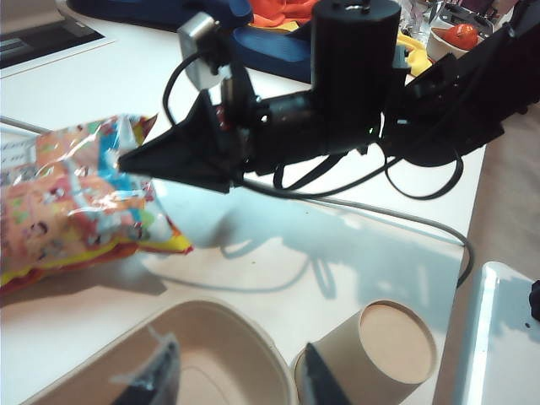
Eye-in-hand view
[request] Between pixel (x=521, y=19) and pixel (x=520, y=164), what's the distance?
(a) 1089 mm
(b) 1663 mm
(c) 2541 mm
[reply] c
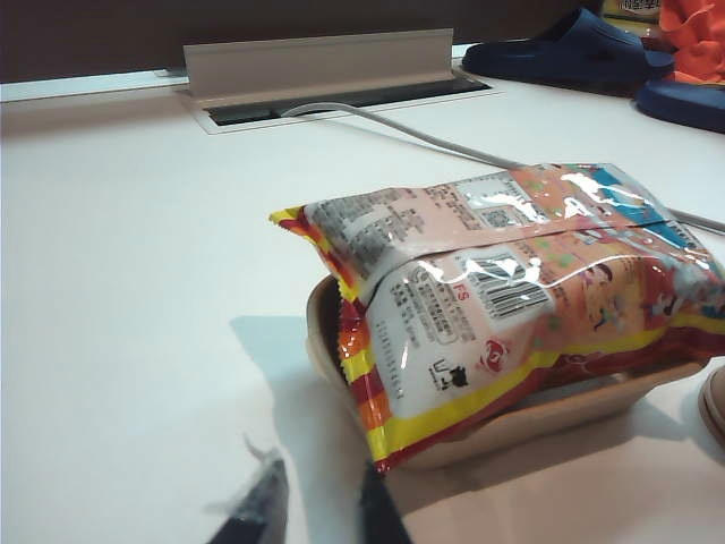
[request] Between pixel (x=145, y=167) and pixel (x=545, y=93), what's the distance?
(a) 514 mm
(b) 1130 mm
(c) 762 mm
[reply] a
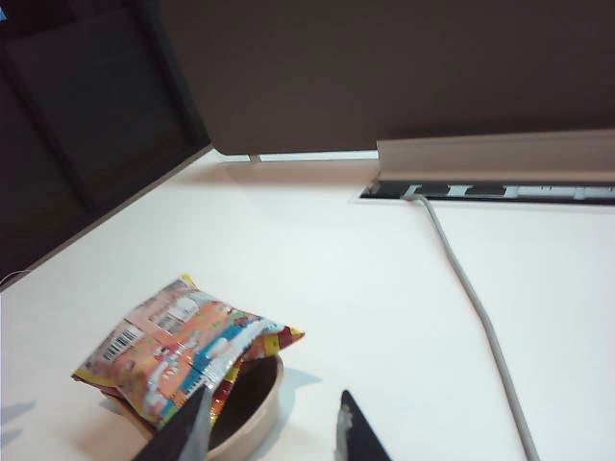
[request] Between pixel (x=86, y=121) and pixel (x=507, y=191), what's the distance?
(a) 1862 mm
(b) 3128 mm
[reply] b
